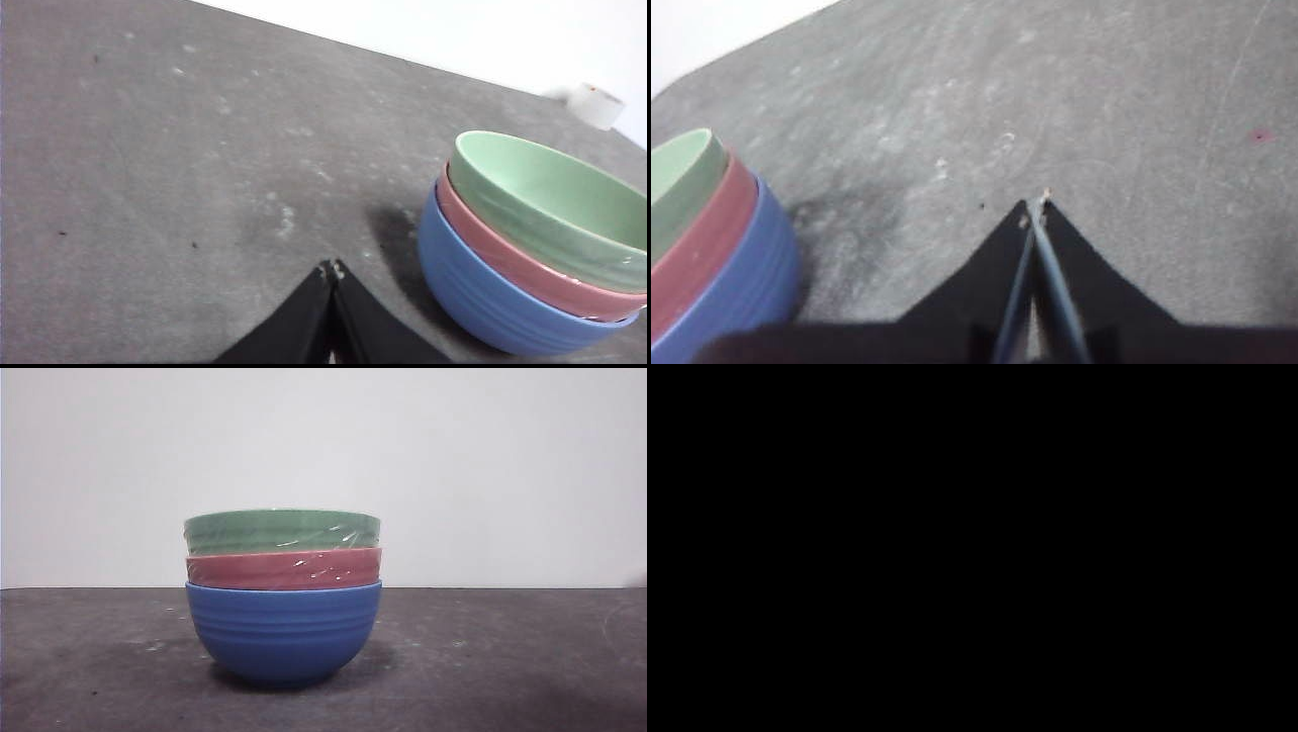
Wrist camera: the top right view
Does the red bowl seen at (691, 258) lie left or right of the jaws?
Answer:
left
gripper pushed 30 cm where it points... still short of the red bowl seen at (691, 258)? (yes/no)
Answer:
no
